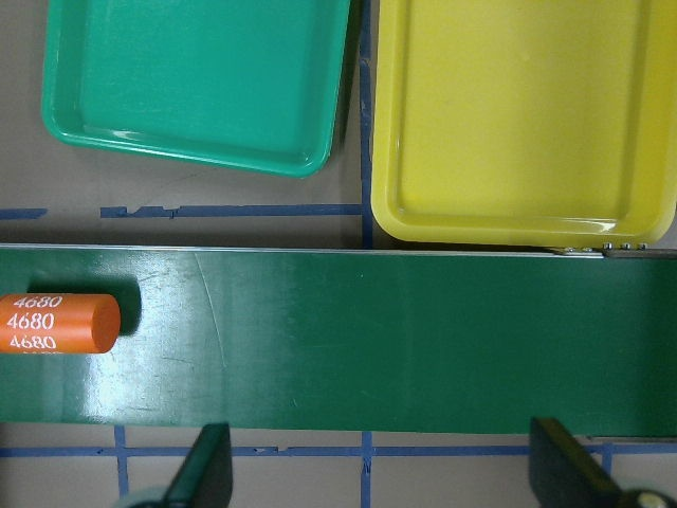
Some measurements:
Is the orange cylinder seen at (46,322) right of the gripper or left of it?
left
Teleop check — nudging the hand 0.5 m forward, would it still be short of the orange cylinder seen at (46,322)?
no
